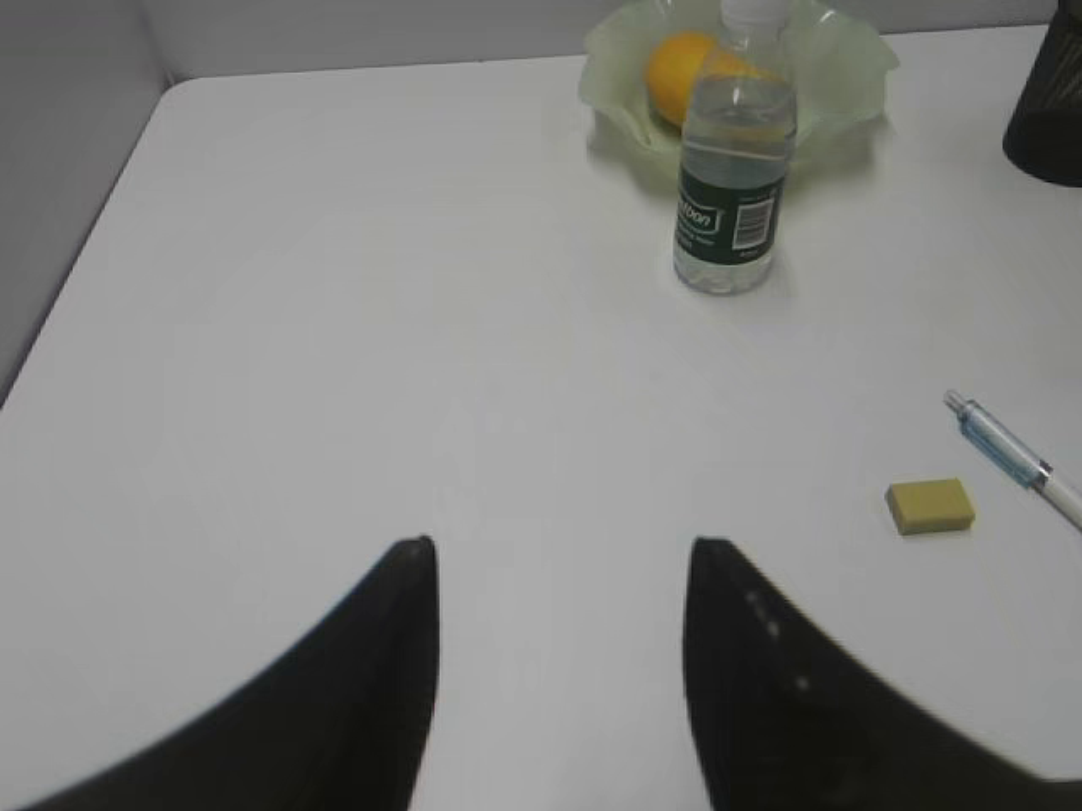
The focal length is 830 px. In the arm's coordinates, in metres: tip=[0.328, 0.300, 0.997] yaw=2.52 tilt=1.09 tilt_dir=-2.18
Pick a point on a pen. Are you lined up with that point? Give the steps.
Pen: pixel (1015, 462)
Going straight down, the gripper lands: below the image
Offset right in the image ~ 0.216 m
Offset up in the image ~ 0.183 m
Image right, in the arm's axes = (cos(yaw), sin(yaw)) = (cos(2.52), sin(2.52)) = (-0.813, 0.582)
Image up, in the arm's axes = (-sin(yaw), cos(yaw)) = (-0.582, -0.813)
Move = offset right * image right + offset up * image up = 0.216 * (-0.813, 0.582) + 0.183 * (-0.582, -0.813) = (-0.282, -0.023) m
New position = tip + move = (0.328, 0.300) + (-0.282, -0.023) = (0.046, 0.277) m
Length of the move = sqrt((-0.282)**2 + (-0.023)**2) = 0.283 m
Lined up (within 0.02 m)? 0.283 >= 0.02, so no
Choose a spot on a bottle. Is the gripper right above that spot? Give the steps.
Bottle: pixel (731, 188)
Going straight down, the gripper lands: below the image
Offset right in the image ~ 0.091 m
Offset up in the image ~ 0.311 m
Image right, in the arm's axes = (cos(yaw), sin(yaw)) = (cos(2.52), sin(2.52)) = (-0.813, 0.582)
Image up, in the arm's axes = (-sin(yaw), cos(yaw)) = (-0.582, -0.813)
Move = offset right * image right + offset up * image up = 0.091 * (-0.813, 0.582) + 0.311 * (-0.582, -0.813) = (-0.255, -0.200) m
New position = tip + move = (0.328, 0.300) + (-0.255, -0.200) = (0.073, 0.100) m
Length of the move = sqrt((-0.255)**2 + (-0.200)**2) = 0.324 m
Lined up (within 0.02 m)? 0.324 >= 0.02, so no
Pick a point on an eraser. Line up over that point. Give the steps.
Eraser: pixel (930, 504)
Going straight down, the gripper lands: below the image
Offset right in the image ~ 0.168 m
Offset up in the image ~ 0.157 m
Image right, in the arm's axes = (cos(yaw), sin(yaw)) = (cos(2.52), sin(2.52)) = (-0.813, 0.582)
Image up, in the arm's axes = (-sin(yaw), cos(yaw)) = (-0.582, -0.813)
Move = offset right * image right + offset up * image up = 0.168 * (-0.813, 0.582) + 0.157 * (-0.582, -0.813) = (-0.228, -0.030) m
New position = tip + move = (0.328, 0.300) + (-0.228, -0.030) = (0.100, 0.270) m
Length of the move = sqrt((-0.228)**2 + (-0.030)**2) = 0.230 m
Lined up to begin with (within 0.02 m)? 0.230 >= 0.02, so no
